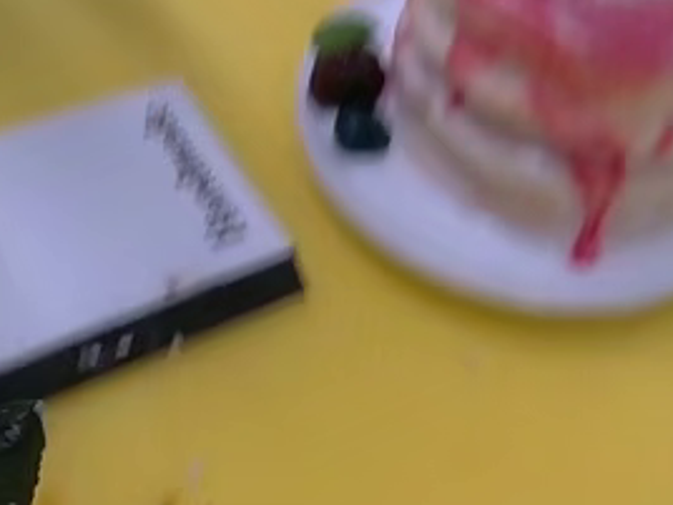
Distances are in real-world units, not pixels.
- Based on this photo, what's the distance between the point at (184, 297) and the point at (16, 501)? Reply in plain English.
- Looks like 0.129 m.
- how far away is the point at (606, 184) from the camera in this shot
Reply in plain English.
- The depth is 0.220 m.
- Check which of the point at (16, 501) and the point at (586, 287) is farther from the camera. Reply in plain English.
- The more distant is the point at (586, 287).
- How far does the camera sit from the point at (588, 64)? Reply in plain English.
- Approximately 0.197 m.
